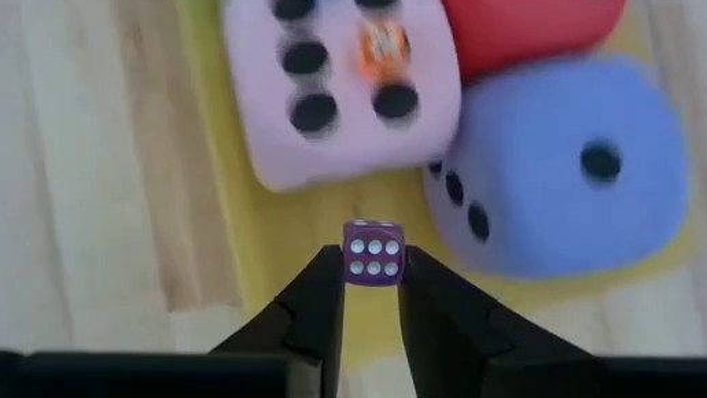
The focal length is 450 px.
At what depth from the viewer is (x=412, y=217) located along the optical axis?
9.49 inches

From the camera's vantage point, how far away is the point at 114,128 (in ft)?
0.708

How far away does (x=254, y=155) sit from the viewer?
16.3 cm

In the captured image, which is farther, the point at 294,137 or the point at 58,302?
the point at 58,302

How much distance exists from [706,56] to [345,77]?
260mm

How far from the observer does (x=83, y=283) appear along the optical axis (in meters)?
0.209

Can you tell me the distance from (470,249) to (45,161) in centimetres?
20.3

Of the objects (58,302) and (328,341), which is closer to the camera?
(328,341)

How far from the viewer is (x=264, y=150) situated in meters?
0.157

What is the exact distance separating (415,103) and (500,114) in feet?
0.118

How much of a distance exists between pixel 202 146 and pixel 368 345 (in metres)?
0.132

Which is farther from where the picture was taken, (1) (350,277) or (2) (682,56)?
(2) (682,56)

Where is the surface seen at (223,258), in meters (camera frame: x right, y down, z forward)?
(-0.065, 0.030, 0.222)

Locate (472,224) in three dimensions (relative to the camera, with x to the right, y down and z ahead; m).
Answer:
(0.049, 0.010, 0.189)

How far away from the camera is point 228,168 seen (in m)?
0.225

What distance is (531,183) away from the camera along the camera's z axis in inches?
6.55

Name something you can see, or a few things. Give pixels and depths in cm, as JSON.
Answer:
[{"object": "tiny purple die", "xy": [372, 253], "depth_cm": 10.0}]

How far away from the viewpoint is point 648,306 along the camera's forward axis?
0.264m
